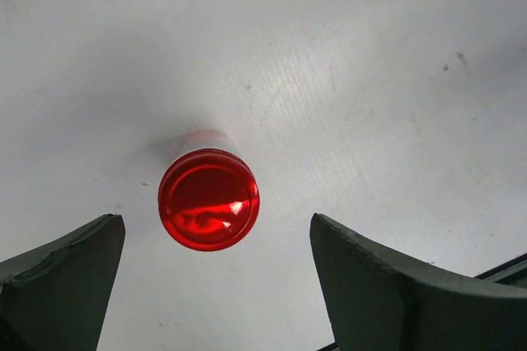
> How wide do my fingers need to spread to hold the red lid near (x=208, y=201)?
62 mm.
